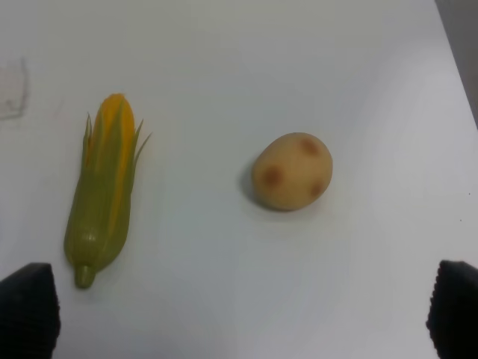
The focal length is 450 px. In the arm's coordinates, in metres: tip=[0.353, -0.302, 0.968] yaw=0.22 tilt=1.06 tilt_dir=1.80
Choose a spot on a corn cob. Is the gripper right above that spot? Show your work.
Corn cob: pixel (101, 191)
Spot straight below the gripper: below the picture
Error right in the picture ≈ -0.123 m
Error up in the picture ≈ 0.179 m
Picture right, in the arm's axes = (cos(yaw), sin(yaw)) = (cos(0.22), sin(0.22)) = (0.976, 0.218)
Picture up, in the arm's axes = (-sin(yaw), cos(yaw)) = (-0.218, 0.976)
Move = error right × picture right + error up × picture up = -0.123 × (0.976, 0.218) + 0.179 × (-0.218, 0.976) = (-0.159, 0.148) m
Target = tip + move = (0.353, -0.302) + (-0.159, 0.148) = (0.194, -0.154) m
Distance to move = √((-0.159)² + 0.148²) = 0.217 m
Lined up (within 0.02 m)? 0.217 ≥ 0.02, so no
